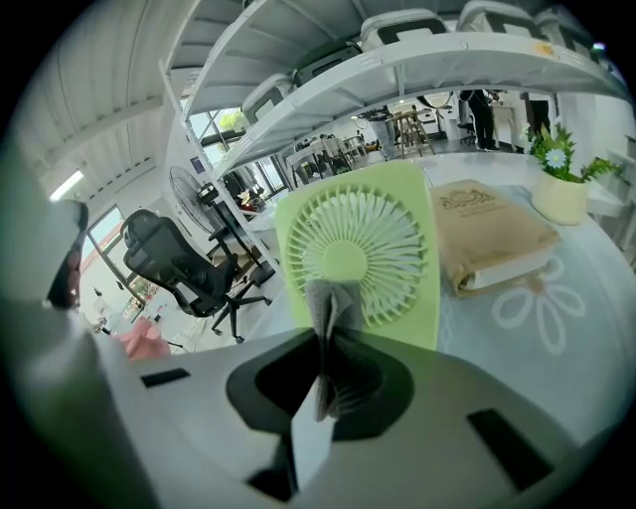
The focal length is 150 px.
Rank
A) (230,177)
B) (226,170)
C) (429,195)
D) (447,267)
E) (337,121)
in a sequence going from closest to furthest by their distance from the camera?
(429,195) < (447,267) < (226,170) < (337,121) < (230,177)

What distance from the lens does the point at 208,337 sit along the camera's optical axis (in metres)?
1.191

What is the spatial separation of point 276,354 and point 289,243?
94 millimetres

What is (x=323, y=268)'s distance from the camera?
0.398 feet

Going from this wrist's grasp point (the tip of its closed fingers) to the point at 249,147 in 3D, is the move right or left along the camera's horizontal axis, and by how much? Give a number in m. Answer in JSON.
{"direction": "left", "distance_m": 0.291}

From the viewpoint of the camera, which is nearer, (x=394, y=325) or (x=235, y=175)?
(x=394, y=325)

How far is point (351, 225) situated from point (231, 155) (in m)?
0.746

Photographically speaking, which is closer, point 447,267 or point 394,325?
point 394,325

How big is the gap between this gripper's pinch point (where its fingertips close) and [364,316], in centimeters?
4.0

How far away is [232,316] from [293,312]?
1280mm

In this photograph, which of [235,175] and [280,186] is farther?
[280,186]

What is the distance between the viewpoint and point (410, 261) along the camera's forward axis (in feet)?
0.299

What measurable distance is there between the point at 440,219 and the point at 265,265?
1.783 m

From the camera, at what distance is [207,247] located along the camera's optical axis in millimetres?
2849

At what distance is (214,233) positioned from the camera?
3.298 ft

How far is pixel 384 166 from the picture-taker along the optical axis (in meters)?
0.089

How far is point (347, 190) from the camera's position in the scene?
10.4cm

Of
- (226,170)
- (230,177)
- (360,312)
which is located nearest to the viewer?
(360,312)

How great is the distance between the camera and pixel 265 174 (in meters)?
4.184

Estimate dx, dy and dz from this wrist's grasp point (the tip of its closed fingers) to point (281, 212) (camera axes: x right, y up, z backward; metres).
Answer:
(-0.032, 0.091, -0.029)

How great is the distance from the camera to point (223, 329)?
1202mm

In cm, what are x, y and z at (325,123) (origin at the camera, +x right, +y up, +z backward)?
(1.4, 83.1, -78.6)

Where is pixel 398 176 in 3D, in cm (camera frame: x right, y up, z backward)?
(5.0, 5.0, -8.6)

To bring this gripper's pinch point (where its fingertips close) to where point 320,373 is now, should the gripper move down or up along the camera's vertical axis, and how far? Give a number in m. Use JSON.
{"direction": "down", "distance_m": 0.037}

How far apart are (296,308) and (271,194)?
493.1 centimetres

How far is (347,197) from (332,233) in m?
0.029

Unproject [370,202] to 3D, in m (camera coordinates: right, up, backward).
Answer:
(0.032, 0.035, -0.098)
